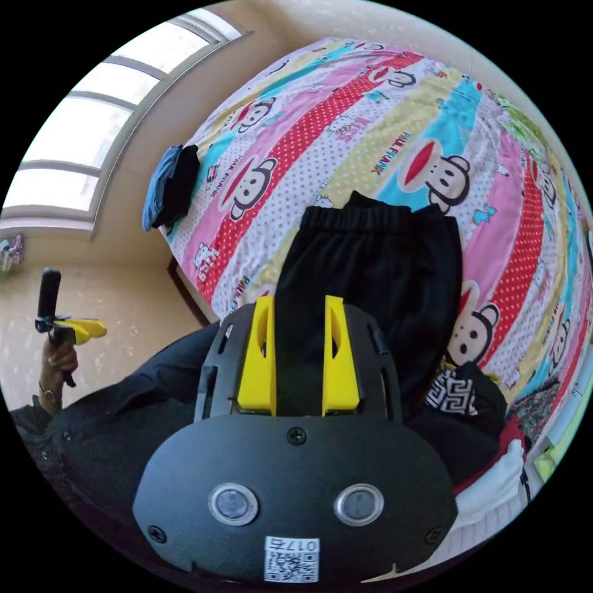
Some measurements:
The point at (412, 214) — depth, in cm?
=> I'd estimate 32.4cm.
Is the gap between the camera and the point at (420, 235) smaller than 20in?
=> yes
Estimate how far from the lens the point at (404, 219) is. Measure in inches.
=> Roughly 12.6in from the viewpoint.
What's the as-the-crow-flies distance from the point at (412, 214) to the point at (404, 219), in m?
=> The distance is about 0.036m.
